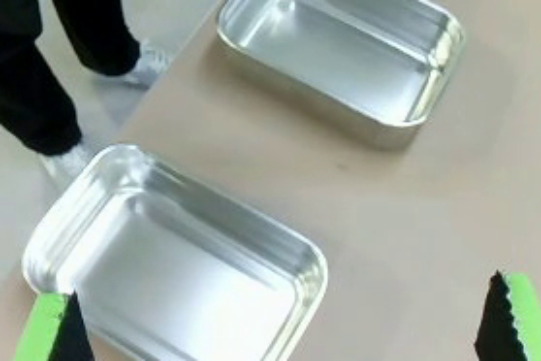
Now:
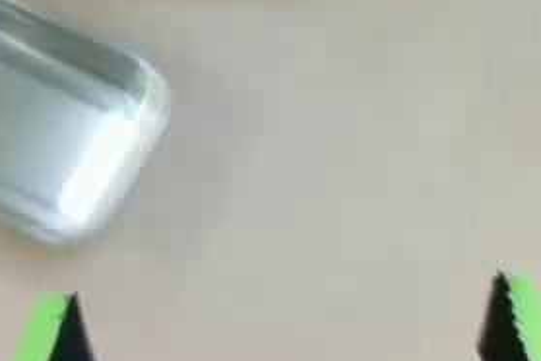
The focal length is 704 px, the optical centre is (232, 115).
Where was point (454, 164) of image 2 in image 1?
out of view
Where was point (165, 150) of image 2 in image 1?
[317, 322]
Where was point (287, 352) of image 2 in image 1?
out of view
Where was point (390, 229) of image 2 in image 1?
out of view
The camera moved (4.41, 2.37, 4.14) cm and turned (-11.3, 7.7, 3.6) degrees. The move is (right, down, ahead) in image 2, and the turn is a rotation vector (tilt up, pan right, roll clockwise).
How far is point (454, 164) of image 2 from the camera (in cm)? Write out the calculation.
Match in image 1: out of view, so can't triangulate
Estimated depth ≈ 49.2 cm
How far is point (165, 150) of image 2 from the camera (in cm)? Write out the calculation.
Match in image 1: (317, 322)
Lens distortion: too large to triangulate
Estimated depth ≈ 46.9 cm
